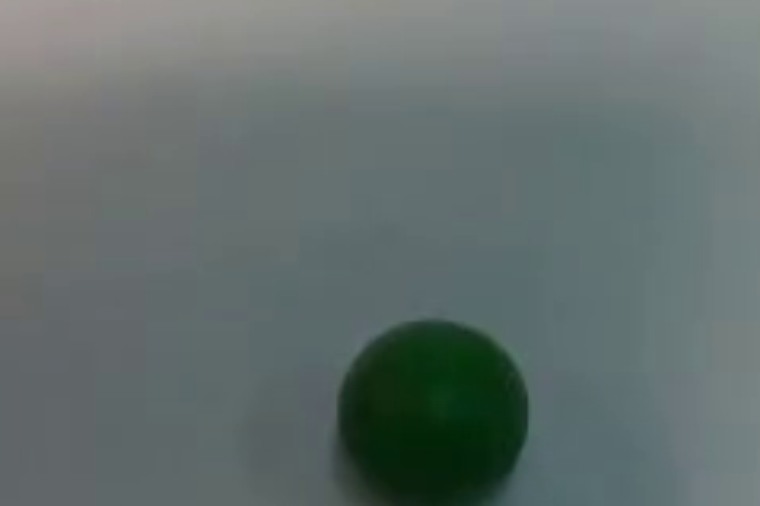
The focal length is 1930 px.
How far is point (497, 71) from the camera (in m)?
0.556
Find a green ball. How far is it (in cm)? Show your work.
Location: (430, 408)
Endpoints: (338, 416), (526, 416)
Size in pixels = 526 - 338 = 188 px
Physical size ~ 4.3 cm
Depth = focal length * physical size / size in pixels = 1930 * 4.3 / 188 = 44.1 cm
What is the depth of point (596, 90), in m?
0.551
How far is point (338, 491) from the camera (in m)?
0.460
